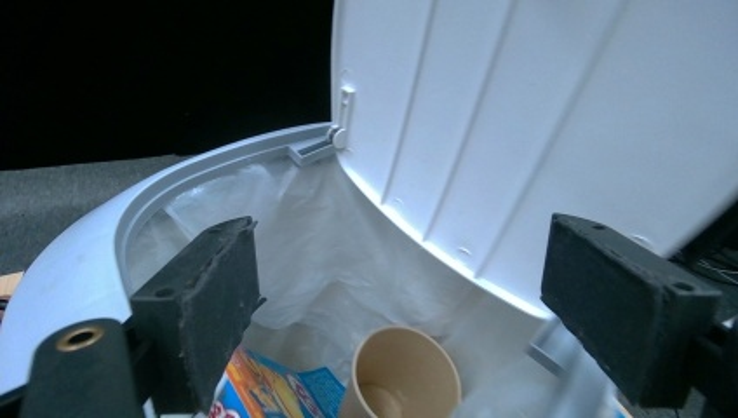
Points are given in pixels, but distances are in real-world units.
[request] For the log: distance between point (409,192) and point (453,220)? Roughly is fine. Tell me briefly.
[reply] Straight line: 28 mm.
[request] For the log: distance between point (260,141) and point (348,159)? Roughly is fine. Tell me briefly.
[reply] Straight line: 51 mm.
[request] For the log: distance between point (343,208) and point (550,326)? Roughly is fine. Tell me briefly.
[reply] Straight line: 133 mm.
